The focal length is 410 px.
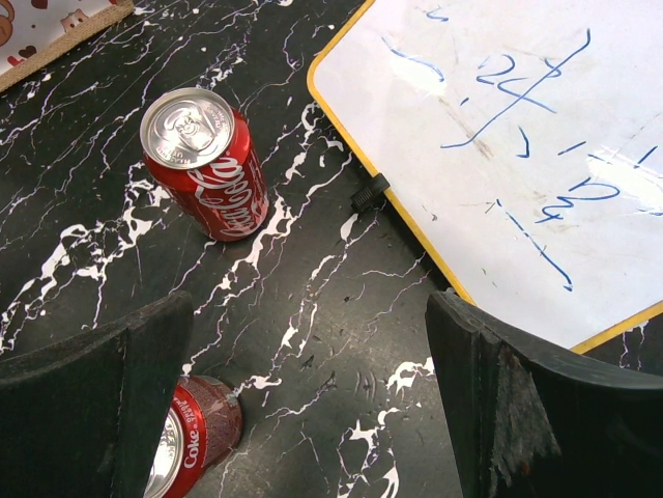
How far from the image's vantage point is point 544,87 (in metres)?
0.265

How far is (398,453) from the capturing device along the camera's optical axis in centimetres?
28.9

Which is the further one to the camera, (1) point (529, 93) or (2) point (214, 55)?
(2) point (214, 55)

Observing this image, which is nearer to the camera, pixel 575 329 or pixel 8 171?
pixel 575 329

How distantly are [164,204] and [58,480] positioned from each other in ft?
0.968

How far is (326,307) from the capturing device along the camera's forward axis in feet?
1.045

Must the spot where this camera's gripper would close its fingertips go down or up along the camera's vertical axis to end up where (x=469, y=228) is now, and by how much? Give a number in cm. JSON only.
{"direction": "up", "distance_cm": 3.4}

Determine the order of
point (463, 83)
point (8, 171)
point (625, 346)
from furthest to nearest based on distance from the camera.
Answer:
point (8, 171) → point (625, 346) → point (463, 83)

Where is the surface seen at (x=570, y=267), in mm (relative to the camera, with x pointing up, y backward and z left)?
(-9, -263, -155)

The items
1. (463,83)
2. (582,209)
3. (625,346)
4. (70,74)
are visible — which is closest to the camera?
(582,209)

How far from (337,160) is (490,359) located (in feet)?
0.925

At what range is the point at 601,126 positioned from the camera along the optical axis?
251mm

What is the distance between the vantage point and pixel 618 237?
0.250 m

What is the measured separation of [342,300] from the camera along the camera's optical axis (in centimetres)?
32.0

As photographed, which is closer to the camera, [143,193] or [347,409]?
[347,409]

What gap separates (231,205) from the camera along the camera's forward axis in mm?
266

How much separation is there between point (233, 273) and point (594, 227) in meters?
0.256

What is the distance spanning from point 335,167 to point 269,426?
214 mm

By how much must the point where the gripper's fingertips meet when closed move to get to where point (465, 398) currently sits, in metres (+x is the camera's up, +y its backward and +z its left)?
(-0.024, 0.037, -0.045)

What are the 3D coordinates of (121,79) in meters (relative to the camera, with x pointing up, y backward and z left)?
(0.162, -0.376, 0.196)

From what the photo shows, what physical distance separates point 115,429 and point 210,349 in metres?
0.223

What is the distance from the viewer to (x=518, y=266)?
0.913ft

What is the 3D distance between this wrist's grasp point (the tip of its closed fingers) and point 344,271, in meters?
0.179

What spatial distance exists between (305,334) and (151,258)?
13.8cm

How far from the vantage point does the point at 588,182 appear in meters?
0.256

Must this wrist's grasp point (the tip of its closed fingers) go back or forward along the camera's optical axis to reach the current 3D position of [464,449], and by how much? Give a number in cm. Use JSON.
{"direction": "back", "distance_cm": 3.6}

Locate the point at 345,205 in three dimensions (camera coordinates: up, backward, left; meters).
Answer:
(0.039, -0.344, -0.011)
